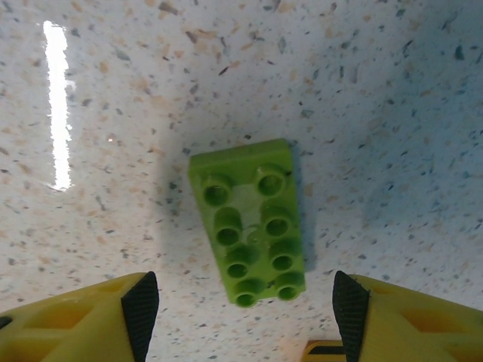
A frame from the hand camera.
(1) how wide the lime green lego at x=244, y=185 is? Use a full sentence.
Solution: From the image, the width of the lime green lego at x=244, y=185 is estimated at 3.0 cm.
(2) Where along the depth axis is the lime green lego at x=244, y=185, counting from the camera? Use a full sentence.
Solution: The z-distance from the camera to the lime green lego at x=244, y=185 is 9.0 cm.
